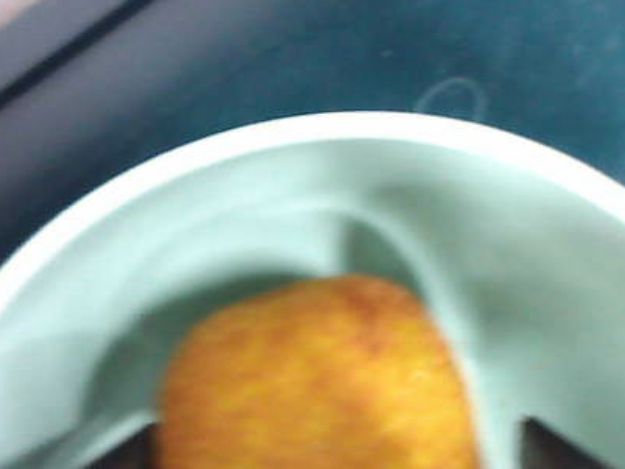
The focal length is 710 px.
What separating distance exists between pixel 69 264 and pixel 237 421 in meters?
0.032

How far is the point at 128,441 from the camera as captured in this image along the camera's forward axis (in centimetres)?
11.2

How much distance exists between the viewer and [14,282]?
0.089 metres

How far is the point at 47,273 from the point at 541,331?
8.9cm

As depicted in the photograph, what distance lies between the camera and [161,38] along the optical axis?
0.146 meters

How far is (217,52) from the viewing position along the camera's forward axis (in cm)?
14.6

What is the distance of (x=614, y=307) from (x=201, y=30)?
0.095m

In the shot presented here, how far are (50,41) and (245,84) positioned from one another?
3.8 cm

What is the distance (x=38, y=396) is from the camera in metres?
0.116

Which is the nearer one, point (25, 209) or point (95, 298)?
point (95, 298)

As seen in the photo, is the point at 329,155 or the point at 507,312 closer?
the point at 329,155

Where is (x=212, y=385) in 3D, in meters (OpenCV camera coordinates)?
(-0.015, 0.022, 0.104)

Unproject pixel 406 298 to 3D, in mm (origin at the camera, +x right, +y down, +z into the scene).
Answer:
(15, 11, 115)

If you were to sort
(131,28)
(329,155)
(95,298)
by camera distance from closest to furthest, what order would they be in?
1. (329,155)
2. (95,298)
3. (131,28)

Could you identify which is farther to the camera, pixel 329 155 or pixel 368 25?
pixel 368 25

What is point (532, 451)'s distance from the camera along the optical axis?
11.0 cm

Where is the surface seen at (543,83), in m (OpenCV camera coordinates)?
(0.048, -0.031, 0.146)

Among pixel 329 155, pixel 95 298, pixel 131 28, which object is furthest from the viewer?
pixel 131 28

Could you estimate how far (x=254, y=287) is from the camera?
14.6 cm

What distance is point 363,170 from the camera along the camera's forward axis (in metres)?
0.118

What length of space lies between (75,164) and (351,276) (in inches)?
2.57

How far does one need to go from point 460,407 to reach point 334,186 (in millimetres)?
49

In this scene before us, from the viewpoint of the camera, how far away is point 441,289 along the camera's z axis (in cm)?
14.6
